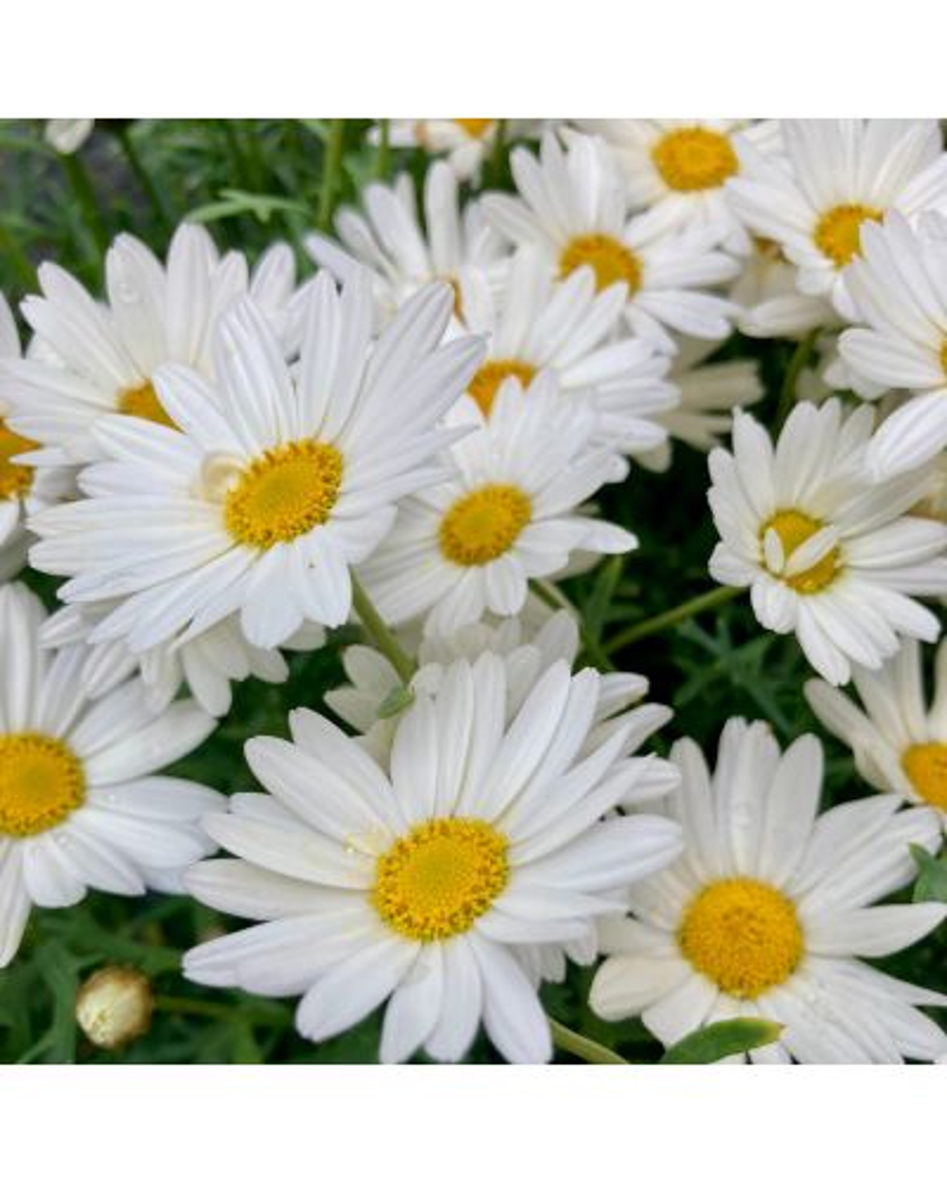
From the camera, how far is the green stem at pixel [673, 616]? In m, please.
Estimated at 0.317 metres.
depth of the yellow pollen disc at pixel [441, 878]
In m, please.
About 0.269 metres from the camera.
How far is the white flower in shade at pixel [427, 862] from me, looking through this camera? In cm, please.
Looks like 27.2 centimetres.
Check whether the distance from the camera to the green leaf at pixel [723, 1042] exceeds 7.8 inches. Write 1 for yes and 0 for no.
1
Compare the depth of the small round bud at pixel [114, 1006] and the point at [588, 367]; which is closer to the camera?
Should be the small round bud at pixel [114, 1006].
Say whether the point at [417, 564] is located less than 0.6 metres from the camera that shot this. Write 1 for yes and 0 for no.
1
